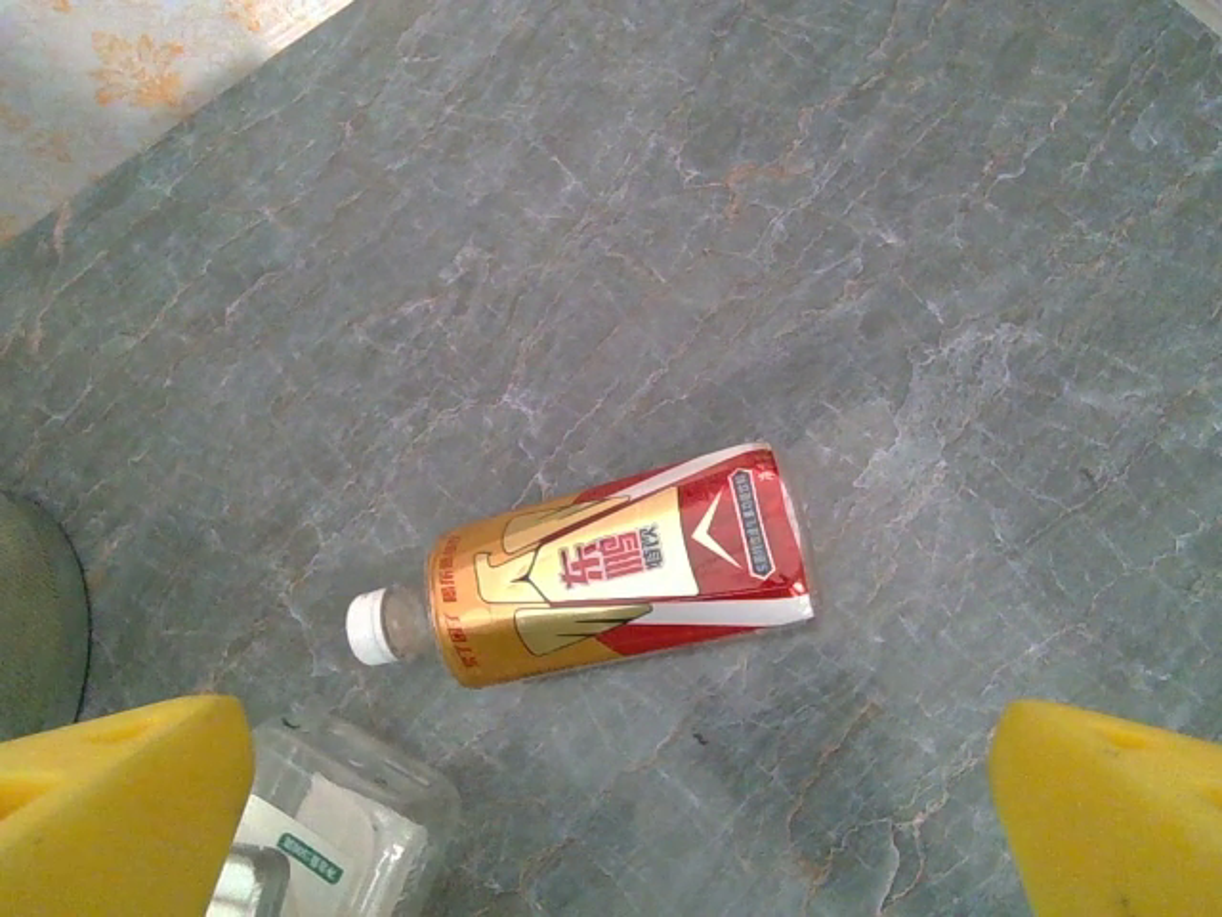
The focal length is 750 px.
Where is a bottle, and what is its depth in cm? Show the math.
Position in the image: (676, 554)
Opposite edges: (557, 498), (591, 663)
Size in pixels = √((591 − 557)² + (663 − 498)²) = 168 px
Actual size ≈ 6.1 cm
Distance from the camera = focal length × actual size / size in pixels = 750 × 6.1 / 168 = 27.2 cm
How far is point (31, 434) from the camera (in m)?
0.428
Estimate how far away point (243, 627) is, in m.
0.362
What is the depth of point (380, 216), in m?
0.411
